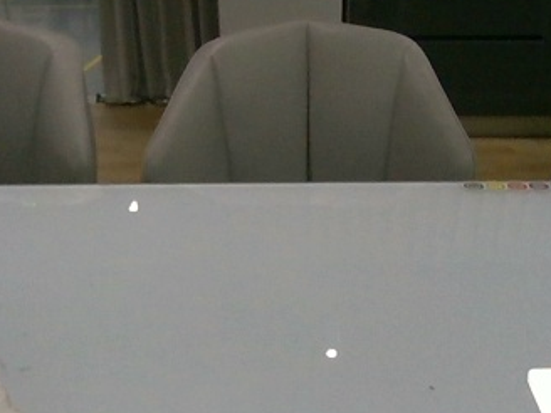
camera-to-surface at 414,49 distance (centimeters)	102.5
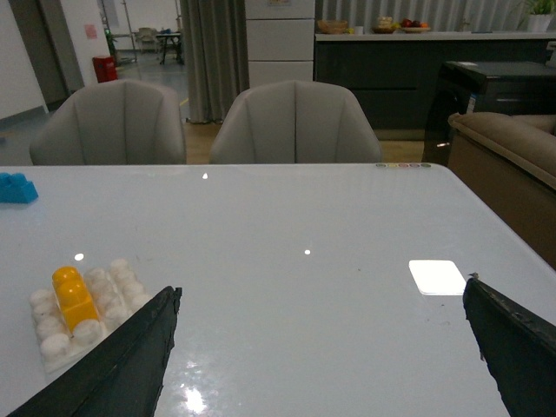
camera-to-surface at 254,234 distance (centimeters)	61.2
